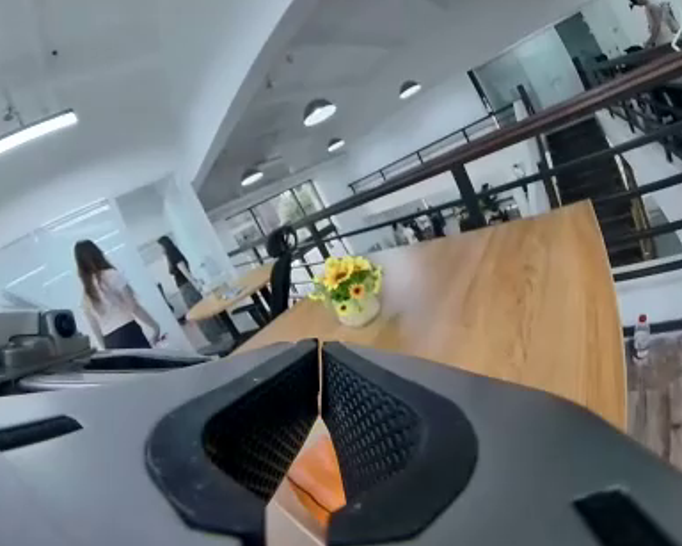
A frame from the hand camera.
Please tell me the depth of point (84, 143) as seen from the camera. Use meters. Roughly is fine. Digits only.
2.24

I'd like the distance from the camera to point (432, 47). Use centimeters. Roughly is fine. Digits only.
469

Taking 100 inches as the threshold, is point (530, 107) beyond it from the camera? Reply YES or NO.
YES

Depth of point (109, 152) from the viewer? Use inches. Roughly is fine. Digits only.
97

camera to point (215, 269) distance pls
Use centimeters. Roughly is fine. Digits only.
345

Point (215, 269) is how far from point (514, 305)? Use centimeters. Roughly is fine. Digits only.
358

